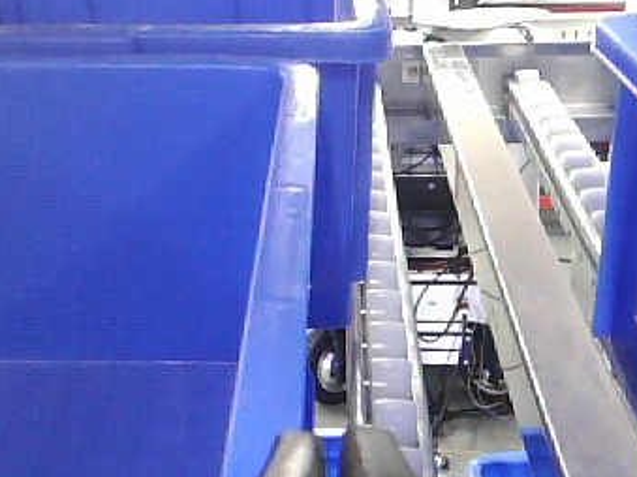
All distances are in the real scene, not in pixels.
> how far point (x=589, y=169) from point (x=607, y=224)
29.3 cm.
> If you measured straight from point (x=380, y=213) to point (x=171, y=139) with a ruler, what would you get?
26.5 cm.
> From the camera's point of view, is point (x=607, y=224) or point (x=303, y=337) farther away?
Point (x=607, y=224).
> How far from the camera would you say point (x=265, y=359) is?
21.8 cm.
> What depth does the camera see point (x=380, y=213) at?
66.1 cm.
